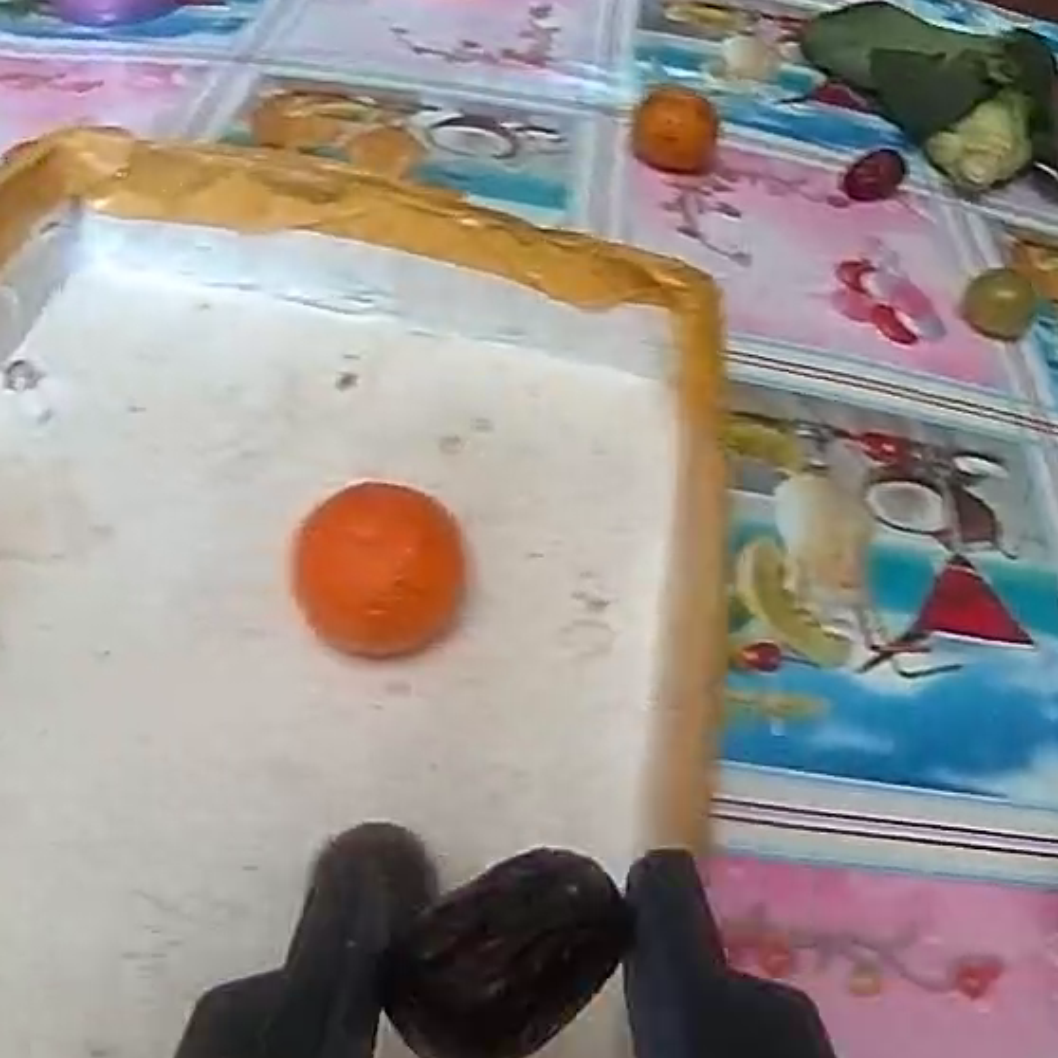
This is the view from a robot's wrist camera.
Input: As the image shows it, is the yellow-rimmed tray at 90,404 left or right of the dark round fruit at 499,960? Return JSON.
Output: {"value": "left"}
Input: Would getting the dark round fruit at 499,960 to the yellow-rimmed tray at 90,404 involve moving it closer to the camera or farther from the camera? Return JSON.
Output: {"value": "farther"}
Input: Starting at the dark round fruit at 499,960 in the picture, would you move down or up to reach the yellow-rimmed tray at 90,404? Return JSON.
Output: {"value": "up"}
